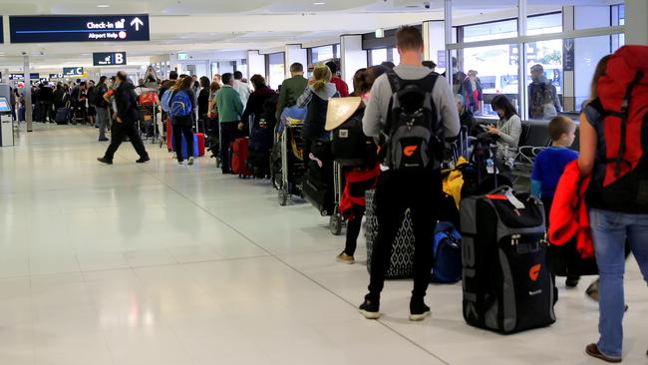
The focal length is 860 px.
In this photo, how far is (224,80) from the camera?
1302 centimetres

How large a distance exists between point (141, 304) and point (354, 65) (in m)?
23.7

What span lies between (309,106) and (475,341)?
3806 mm

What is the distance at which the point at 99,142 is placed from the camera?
21.5 meters

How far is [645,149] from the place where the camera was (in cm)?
381

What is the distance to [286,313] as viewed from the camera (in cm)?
518

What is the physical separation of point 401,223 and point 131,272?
90.4 inches

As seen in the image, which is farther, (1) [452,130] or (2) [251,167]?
(2) [251,167]

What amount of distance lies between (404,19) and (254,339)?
19.3m

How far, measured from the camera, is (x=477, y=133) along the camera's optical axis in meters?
9.48

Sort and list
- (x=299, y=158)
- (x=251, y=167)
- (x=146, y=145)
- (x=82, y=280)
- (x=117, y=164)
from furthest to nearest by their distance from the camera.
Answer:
(x=146, y=145)
(x=117, y=164)
(x=251, y=167)
(x=299, y=158)
(x=82, y=280)

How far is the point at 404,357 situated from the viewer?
4293 mm

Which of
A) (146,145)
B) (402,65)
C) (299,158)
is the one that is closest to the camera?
(402,65)

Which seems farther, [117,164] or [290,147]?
[117,164]

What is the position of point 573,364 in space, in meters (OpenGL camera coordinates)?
(1.20, -0.87, -4.10)

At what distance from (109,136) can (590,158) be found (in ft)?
70.6

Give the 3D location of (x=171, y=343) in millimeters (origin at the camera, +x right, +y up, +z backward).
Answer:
(-823, -872, -4633)

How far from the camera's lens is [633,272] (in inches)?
238

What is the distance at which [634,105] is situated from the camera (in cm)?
383

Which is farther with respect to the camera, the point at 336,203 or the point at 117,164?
the point at 117,164

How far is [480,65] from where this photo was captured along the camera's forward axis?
11.5 meters

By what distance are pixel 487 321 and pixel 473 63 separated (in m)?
7.39

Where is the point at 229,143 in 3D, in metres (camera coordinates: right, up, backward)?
(-1.42, 0.60, -12.94)
